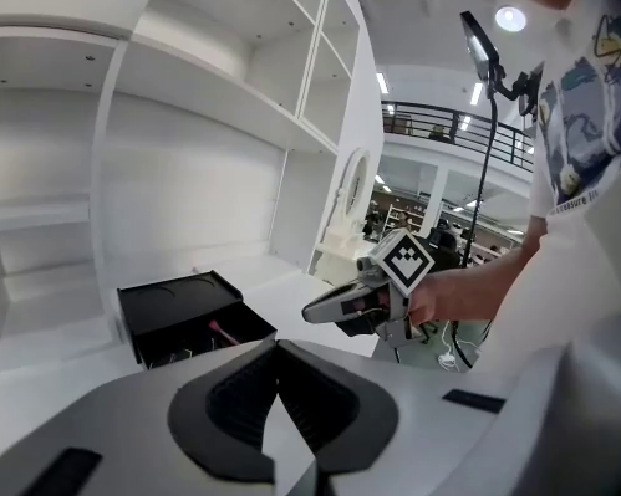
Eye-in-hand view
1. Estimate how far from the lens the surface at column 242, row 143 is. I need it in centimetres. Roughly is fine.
58 cm
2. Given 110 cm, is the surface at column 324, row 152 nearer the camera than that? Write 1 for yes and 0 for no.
1
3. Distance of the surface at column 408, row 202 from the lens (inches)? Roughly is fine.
181 in
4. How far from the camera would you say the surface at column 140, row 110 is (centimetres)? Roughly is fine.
27 cm
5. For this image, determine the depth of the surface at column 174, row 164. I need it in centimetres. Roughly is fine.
41 cm
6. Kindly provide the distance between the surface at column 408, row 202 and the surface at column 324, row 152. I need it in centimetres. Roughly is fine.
469 cm
